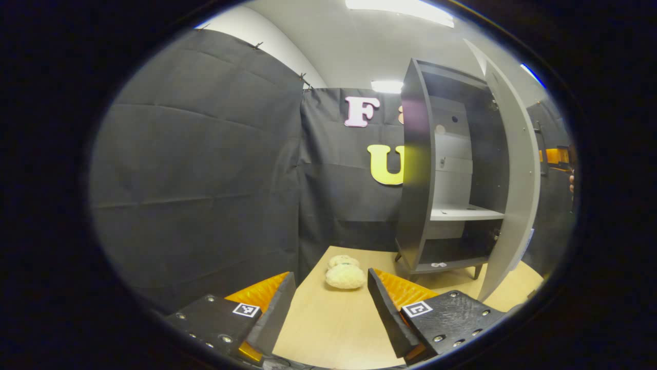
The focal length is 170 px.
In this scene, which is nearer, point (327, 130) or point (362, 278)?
point (362, 278)

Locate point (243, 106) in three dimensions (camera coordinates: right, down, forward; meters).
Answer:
(-0.436, -0.472, 0.672)

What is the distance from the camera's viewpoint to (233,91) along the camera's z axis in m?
0.59

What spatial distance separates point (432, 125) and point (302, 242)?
109.5 cm

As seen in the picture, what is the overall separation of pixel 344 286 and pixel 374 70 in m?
3.54

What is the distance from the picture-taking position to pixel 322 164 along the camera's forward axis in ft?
3.55

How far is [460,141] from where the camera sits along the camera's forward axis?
0.61 meters

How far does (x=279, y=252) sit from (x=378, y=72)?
3.54 m

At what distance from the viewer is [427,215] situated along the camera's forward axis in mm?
409

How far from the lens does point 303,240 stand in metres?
1.10

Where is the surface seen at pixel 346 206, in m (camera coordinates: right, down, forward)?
(0.122, 0.148, 1.043)

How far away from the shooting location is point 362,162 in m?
1.16

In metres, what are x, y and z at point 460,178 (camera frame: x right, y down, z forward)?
(0.670, -0.049, 0.627)

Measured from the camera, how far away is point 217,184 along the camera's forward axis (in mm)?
580

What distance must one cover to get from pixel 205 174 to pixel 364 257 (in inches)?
34.29

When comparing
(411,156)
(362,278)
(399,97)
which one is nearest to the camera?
(362,278)

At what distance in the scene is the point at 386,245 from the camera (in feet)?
3.27

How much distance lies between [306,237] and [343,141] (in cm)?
85.1

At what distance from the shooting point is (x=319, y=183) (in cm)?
107.6

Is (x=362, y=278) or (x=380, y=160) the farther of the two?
(x=380, y=160)

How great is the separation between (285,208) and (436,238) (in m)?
0.88

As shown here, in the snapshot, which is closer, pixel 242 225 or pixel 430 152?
pixel 430 152

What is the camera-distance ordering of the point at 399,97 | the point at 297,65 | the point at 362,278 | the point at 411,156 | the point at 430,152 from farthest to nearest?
1. the point at 297,65
2. the point at 399,97
3. the point at 411,156
4. the point at 362,278
5. the point at 430,152
